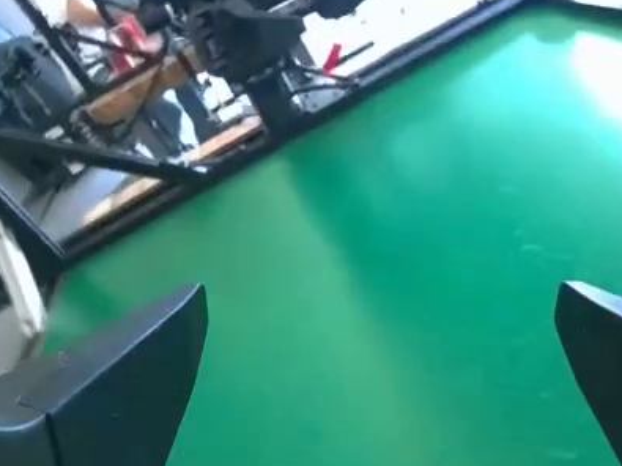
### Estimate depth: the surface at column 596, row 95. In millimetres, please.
438 mm.

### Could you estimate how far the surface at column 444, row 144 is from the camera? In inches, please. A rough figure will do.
It's 19 in away.

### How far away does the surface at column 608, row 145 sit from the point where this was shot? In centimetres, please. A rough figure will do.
It's about 38 cm away.

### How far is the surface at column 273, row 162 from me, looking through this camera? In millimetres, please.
Close to 655 mm.

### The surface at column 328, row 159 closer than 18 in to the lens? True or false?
false

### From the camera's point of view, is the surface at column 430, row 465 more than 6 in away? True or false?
true

